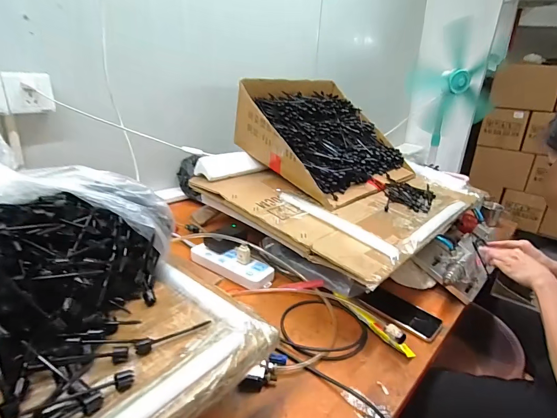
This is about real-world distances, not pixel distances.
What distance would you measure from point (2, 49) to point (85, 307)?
0.696 meters

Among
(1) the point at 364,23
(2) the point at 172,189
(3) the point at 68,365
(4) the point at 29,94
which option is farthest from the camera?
(1) the point at 364,23

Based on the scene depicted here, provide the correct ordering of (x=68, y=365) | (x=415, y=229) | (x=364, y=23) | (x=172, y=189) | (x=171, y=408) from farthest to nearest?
(x=364, y=23)
(x=172, y=189)
(x=415, y=229)
(x=68, y=365)
(x=171, y=408)

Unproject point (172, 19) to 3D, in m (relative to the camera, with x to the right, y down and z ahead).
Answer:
(-0.305, -0.557, 1.013)

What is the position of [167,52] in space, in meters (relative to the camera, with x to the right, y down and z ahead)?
(-0.324, -0.464, 1.024)

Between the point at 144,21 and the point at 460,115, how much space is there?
1909mm

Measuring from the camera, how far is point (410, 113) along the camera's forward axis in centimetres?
233.1

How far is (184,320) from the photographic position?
438 millimetres

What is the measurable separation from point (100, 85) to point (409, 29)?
2014mm

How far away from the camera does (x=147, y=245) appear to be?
19.10 inches

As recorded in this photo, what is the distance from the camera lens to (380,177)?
96.1 cm

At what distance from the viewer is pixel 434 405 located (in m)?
0.779

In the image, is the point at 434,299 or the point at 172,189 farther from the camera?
the point at 172,189

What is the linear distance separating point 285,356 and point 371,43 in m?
2.230

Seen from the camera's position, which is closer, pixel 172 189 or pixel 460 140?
pixel 172 189

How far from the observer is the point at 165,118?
40.81 inches

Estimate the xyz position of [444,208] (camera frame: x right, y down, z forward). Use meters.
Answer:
(0.427, -0.001, 0.806)

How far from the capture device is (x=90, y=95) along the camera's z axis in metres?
0.874

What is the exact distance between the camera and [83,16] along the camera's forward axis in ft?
2.732

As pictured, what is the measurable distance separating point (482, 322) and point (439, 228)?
0.432 m

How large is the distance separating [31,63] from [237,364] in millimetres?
841

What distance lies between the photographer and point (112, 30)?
0.871 m
